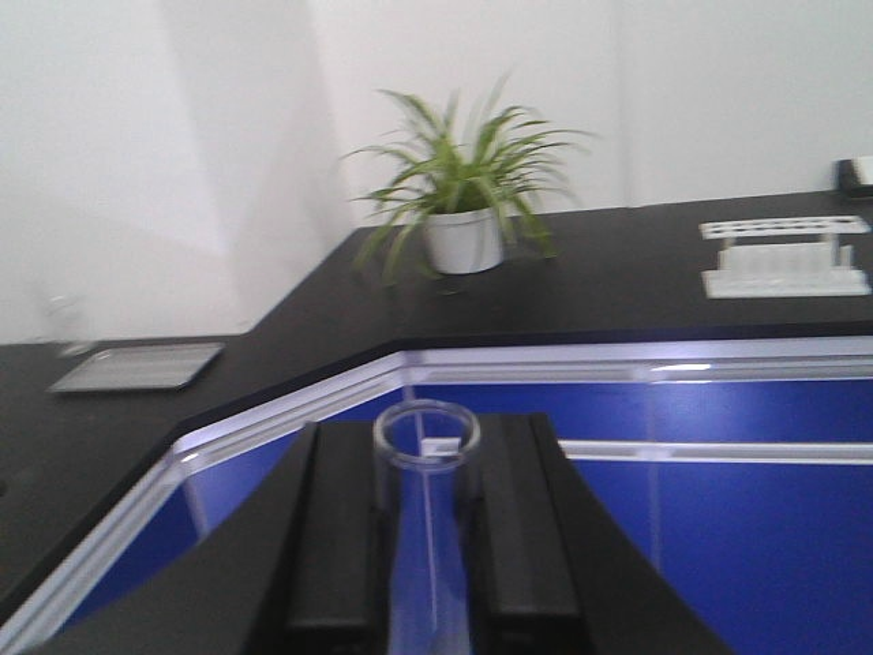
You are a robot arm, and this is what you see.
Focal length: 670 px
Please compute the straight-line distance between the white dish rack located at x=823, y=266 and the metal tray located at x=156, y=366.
Approx. 1.090m
